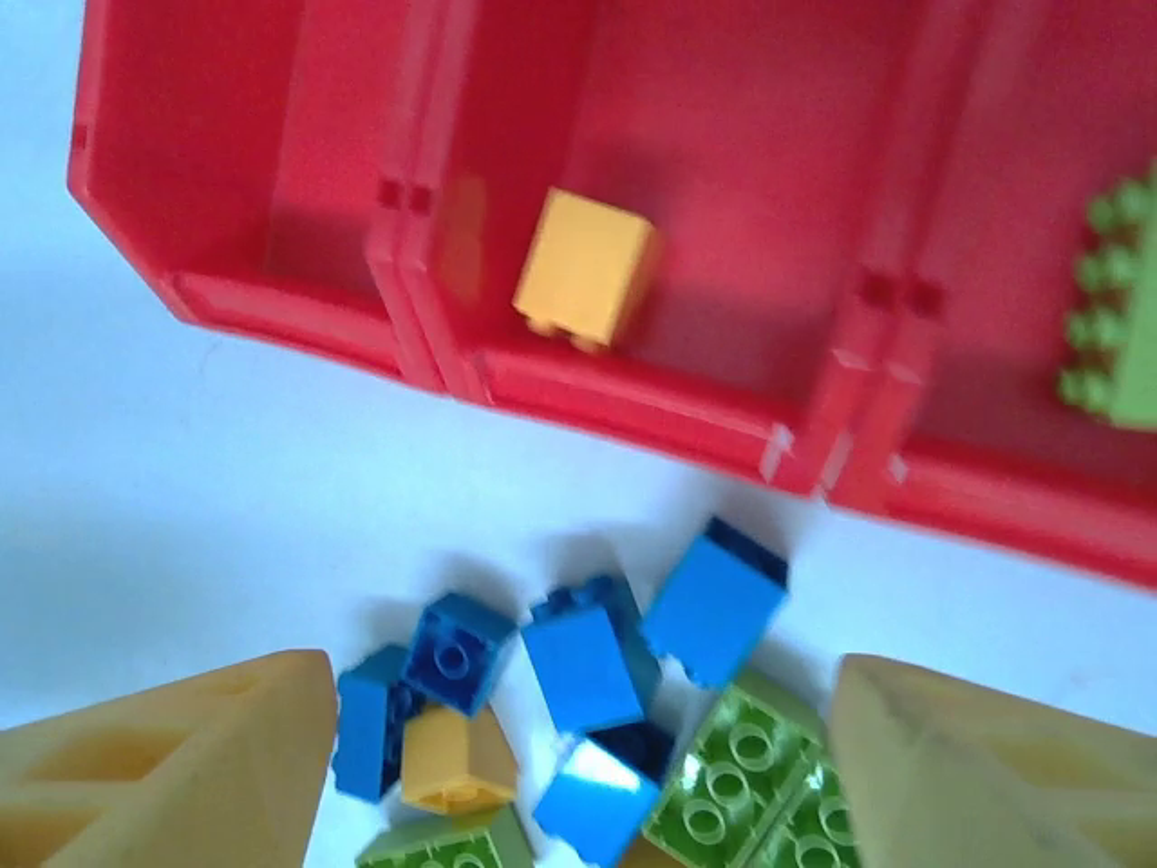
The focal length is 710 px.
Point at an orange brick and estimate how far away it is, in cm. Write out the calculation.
Position in the image: (584, 268)
Opposite edges: (565, 335), (608, 207)
Size in the image = √((608 − 565)² + (335 − 207)²) = 135 px
Real size ≈ 4.1 cm
Depth = focal length × real size ÷ size in the image = 710 × 4.1 ÷ 135 = 21.6 cm
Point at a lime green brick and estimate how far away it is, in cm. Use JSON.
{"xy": [1121, 308], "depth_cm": 18.1}
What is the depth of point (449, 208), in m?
0.186
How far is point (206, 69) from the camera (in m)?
0.243
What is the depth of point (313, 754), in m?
0.088
